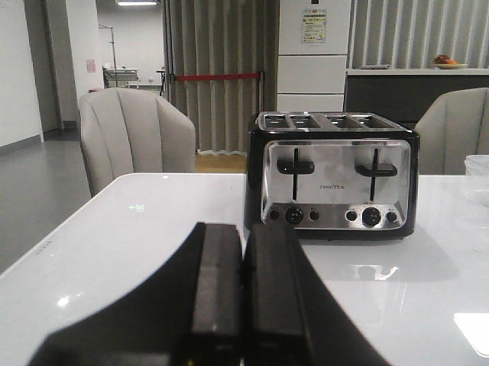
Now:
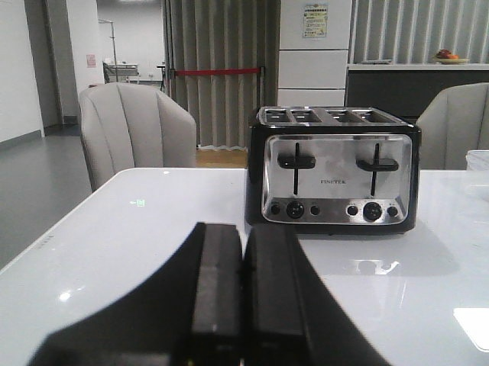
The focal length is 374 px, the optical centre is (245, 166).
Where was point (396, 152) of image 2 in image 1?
[394, 157]
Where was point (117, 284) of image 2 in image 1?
[116, 289]
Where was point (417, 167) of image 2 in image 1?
[416, 172]
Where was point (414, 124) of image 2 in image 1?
[413, 129]
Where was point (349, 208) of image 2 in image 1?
[348, 213]
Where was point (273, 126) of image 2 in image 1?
[272, 132]
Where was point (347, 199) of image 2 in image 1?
[346, 204]
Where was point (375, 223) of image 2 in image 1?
[374, 228]
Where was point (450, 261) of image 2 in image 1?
[449, 266]
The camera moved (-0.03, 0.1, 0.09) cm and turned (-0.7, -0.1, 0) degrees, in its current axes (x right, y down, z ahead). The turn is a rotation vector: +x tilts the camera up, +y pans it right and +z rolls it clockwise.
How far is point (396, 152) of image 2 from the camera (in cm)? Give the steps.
Match in image 1: (394, 157)
Lens distortion: small
With the camera's turn undone = (394, 157) rotated by (0.7, 0.1, 0) degrees = (395, 152)
Disparity in x = 395 - 396 = -1 px, too small to triangulate
Depth by eye ≈ 54.1 cm
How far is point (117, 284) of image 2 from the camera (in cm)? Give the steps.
Match in image 1: (116, 289)
Lens distortion: small
With the camera's turn undone = (116, 289) rotated by (0.7, 0.1, 0) degrees = (117, 284)
Disparity in x = 117 - 117 = 0 px, too small to triangulate
Depth by eye ≈ 47.0 cm
